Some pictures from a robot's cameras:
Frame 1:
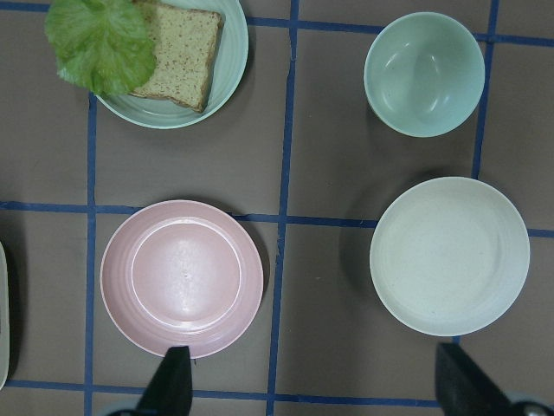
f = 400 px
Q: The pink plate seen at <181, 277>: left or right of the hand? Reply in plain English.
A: Left for the pink plate seen at <181, 277>.
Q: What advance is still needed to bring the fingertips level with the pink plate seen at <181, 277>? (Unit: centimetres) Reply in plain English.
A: 35.4 cm or so.
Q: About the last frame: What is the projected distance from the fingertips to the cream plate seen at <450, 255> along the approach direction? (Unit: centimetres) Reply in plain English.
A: 35.6 cm.
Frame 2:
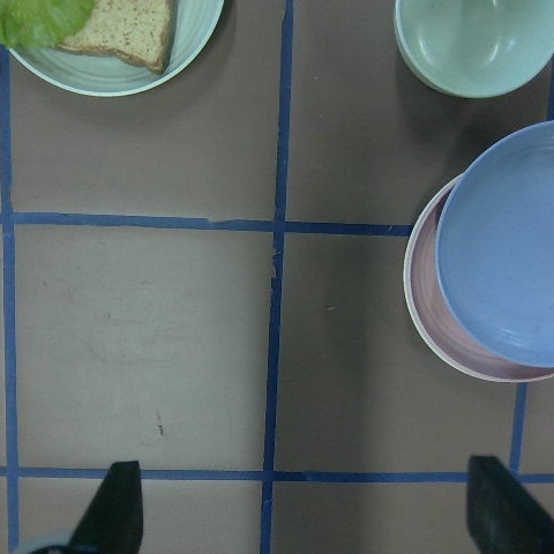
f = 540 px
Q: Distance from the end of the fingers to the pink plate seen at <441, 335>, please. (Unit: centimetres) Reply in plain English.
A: roughly 36.4 cm
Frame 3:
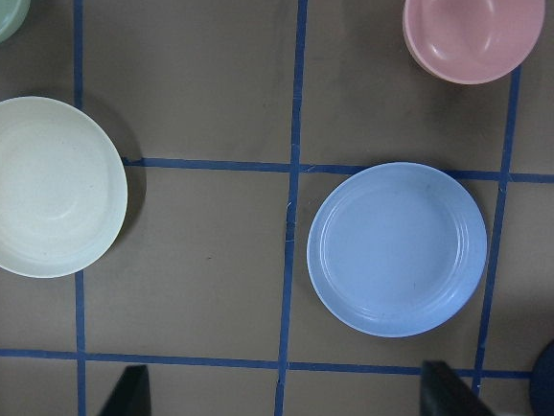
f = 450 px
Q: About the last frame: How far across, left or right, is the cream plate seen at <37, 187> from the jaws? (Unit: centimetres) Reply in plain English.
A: Around 25.6 cm left.
